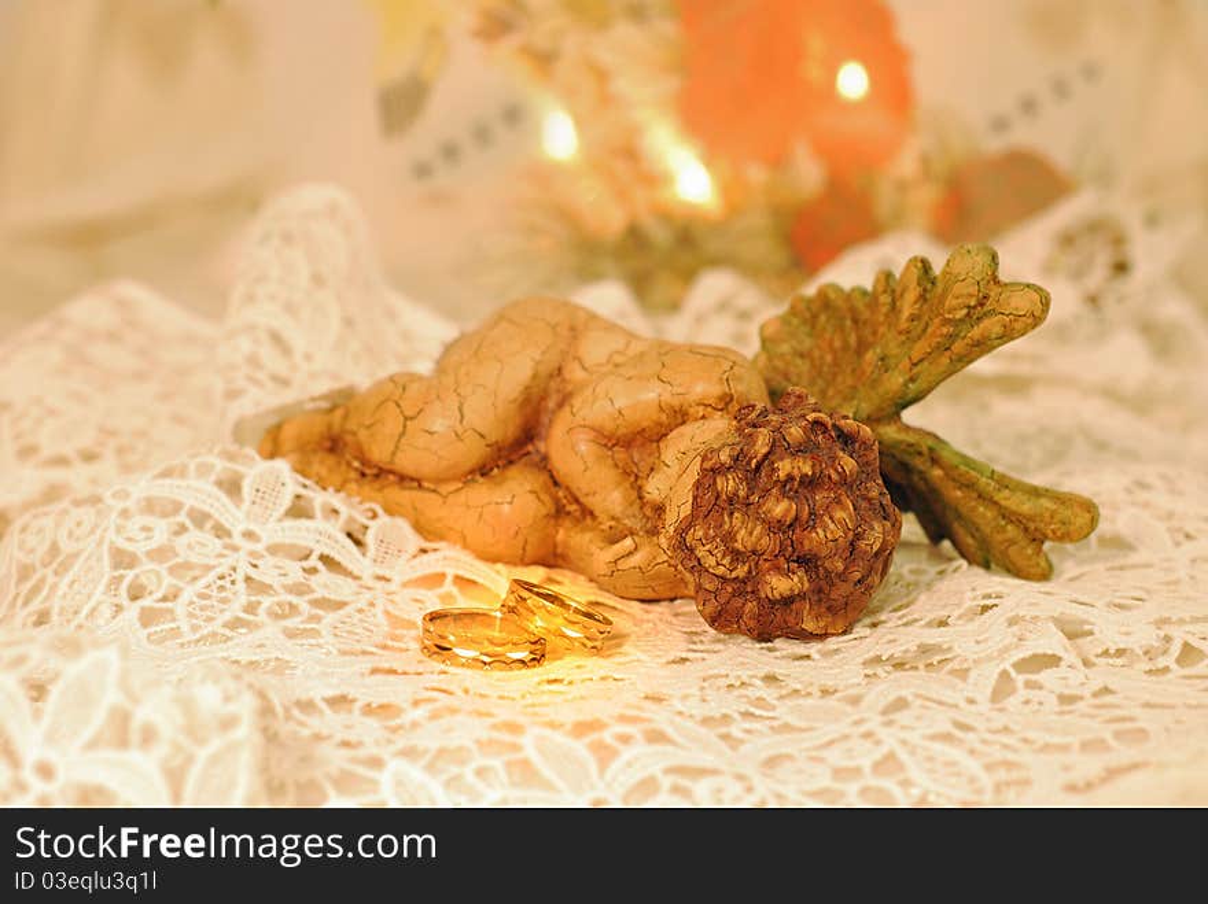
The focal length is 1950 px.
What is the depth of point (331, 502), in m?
0.367
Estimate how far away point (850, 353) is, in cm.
36.6
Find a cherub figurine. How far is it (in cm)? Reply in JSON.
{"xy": [623, 465], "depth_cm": 35.7}
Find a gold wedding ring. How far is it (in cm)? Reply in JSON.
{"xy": [481, 639], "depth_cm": 32.8}
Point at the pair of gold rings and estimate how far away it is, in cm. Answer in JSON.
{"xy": [514, 630], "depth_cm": 33.0}
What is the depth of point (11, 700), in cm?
28.4
